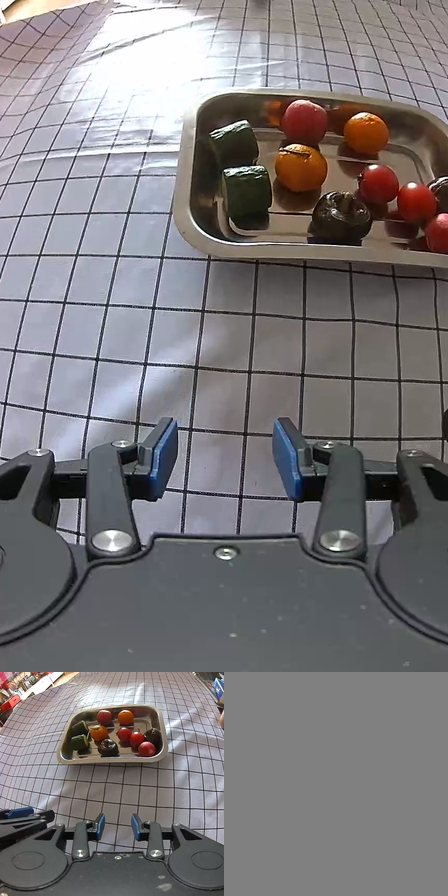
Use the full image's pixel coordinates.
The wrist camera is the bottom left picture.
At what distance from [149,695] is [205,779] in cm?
33.5

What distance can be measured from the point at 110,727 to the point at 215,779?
11.93 inches

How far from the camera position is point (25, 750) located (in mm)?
387

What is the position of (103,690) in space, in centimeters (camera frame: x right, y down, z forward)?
(-3.7, -37.7, 41.8)

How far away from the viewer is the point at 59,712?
419 millimetres

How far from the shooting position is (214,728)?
0.267 m

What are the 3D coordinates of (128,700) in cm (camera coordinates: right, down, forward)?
(5.2, -28.1, 36.4)

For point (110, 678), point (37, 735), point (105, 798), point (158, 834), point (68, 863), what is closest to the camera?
point (68, 863)

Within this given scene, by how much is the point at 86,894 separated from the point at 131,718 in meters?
0.347

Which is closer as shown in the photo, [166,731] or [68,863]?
[68,863]

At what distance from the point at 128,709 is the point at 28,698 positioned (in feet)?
1.880

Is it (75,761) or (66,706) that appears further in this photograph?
(66,706)

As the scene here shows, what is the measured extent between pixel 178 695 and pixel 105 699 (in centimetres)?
27.3

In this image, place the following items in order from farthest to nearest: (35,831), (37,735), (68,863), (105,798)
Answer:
(37,735) > (105,798) > (35,831) > (68,863)

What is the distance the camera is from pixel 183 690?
348 millimetres

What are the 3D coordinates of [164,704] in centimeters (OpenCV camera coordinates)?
(16.8, -26.2, 33.2)

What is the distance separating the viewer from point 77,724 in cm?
30.8

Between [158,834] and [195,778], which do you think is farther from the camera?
[195,778]

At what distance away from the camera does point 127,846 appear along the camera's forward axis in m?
0.222

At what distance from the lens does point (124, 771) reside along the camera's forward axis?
0.276 meters

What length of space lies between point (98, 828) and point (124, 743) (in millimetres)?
248

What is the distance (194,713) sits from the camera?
296 mm

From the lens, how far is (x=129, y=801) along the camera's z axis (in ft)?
0.825
